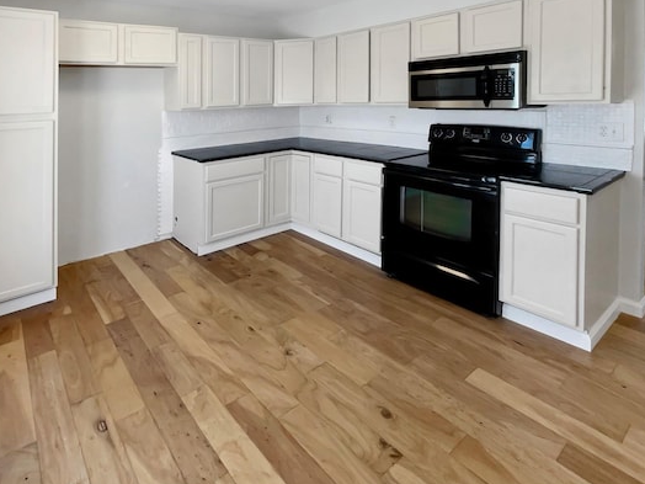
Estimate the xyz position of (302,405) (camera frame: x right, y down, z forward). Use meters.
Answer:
(-0.10, 0.78, 2.15)

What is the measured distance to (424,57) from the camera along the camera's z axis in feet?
11.2

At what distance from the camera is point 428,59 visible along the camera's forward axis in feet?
11.1

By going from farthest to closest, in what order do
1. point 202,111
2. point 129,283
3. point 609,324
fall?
point 202,111
point 129,283
point 609,324

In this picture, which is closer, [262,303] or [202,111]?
[262,303]

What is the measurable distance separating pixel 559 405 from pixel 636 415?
12.5 inches

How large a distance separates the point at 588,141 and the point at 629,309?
1152 mm

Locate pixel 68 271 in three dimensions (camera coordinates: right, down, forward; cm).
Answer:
(-220, 25, 373)

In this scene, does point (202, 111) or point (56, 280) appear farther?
point (202, 111)

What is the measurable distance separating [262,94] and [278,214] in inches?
50.7

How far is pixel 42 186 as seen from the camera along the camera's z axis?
113 inches

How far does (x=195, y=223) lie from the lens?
416 cm

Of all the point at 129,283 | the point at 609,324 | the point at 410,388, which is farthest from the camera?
the point at 129,283

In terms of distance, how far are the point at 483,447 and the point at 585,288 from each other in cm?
119

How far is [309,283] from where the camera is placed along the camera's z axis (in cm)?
356

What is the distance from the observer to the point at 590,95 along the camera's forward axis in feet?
8.56

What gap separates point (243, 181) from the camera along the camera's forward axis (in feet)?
14.0

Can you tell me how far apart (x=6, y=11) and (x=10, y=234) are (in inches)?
54.4

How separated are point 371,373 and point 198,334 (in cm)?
110

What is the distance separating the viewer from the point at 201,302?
10.5 ft

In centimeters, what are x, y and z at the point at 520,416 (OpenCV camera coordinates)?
(90, 79, 212)

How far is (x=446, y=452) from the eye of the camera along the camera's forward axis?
1.89 m

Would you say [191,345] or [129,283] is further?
[129,283]
